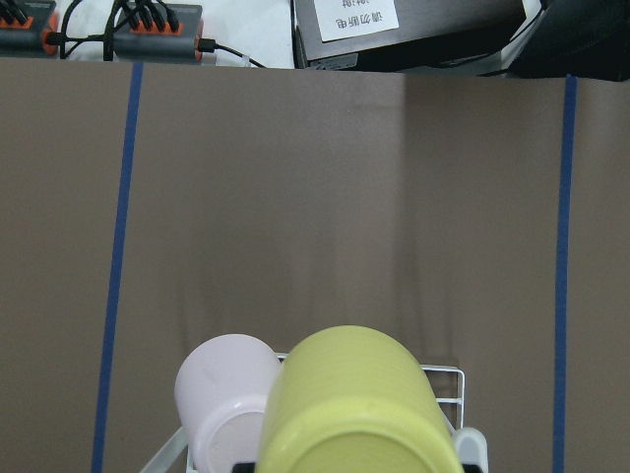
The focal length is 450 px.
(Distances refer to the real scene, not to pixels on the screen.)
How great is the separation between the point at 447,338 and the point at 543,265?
0.108 metres

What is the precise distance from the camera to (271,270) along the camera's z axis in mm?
410

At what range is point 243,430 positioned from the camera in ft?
0.801

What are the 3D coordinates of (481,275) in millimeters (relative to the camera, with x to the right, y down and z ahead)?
(147, 36, 405)

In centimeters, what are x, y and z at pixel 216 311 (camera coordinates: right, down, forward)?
(-9.0, 6.9, 40.8)

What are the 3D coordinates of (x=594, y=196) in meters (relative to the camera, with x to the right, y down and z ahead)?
(0.250, -0.035, 0.408)

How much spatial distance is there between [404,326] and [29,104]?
40.5 cm

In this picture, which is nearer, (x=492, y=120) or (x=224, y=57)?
(x=492, y=120)

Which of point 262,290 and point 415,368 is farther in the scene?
point 262,290

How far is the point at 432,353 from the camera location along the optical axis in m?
0.401

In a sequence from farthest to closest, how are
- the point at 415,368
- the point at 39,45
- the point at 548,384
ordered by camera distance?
the point at 39,45
the point at 548,384
the point at 415,368

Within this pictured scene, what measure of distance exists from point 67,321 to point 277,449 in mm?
353

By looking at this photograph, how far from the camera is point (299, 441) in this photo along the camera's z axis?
12.9 cm

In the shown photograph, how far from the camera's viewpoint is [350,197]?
41.4 cm

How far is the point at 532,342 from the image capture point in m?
0.399

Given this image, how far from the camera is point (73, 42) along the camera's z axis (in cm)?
52.7

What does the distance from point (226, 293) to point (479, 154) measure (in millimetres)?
261

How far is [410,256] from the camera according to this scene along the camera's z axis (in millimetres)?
408

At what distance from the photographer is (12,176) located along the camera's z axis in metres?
0.423

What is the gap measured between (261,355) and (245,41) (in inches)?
15.17

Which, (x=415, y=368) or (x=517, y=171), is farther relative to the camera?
(x=517, y=171)

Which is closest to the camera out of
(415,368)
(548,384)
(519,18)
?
(415,368)

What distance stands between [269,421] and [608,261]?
379 mm
